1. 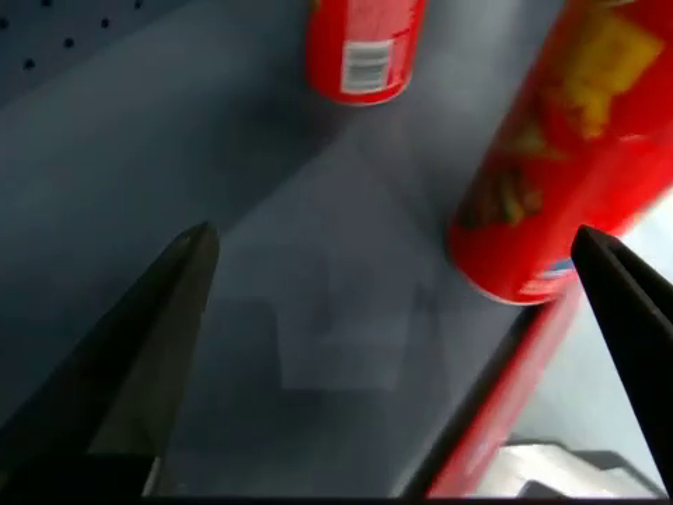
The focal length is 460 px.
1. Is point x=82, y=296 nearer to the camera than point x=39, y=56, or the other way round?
Point x=82, y=296
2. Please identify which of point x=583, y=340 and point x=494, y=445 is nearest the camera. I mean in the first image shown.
Point x=494, y=445
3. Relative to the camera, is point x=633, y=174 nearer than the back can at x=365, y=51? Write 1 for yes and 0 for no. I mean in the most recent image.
1
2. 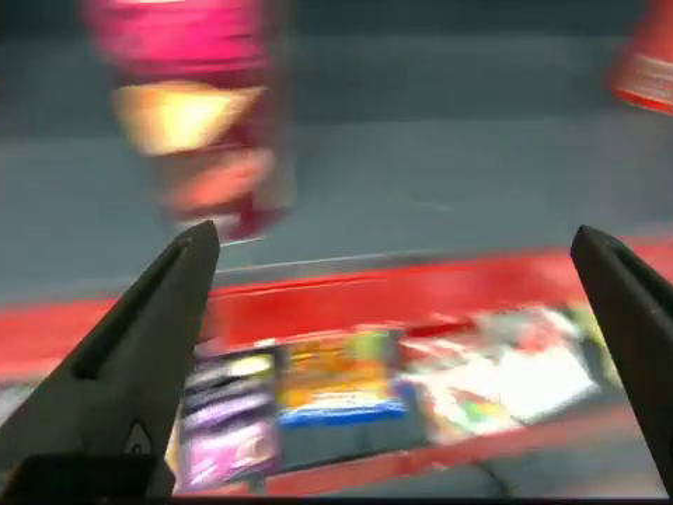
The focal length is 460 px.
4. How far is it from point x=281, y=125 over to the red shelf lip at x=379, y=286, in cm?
16.2cm
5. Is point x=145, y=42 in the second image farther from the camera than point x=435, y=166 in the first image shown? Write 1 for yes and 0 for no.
0
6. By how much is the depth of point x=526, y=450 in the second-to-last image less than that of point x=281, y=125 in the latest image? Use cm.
15.4cm
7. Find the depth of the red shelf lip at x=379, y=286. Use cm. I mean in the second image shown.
26.7cm
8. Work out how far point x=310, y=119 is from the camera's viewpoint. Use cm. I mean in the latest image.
36.5cm
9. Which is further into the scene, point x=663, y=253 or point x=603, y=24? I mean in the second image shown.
Point x=603, y=24
